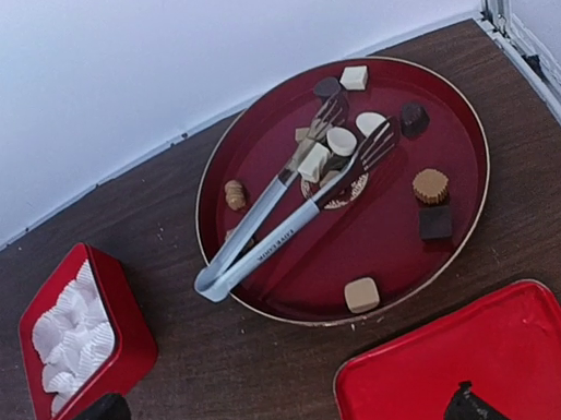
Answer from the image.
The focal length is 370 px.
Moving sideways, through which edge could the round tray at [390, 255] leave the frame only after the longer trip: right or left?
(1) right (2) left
2

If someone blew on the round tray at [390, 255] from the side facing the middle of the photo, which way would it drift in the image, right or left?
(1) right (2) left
1

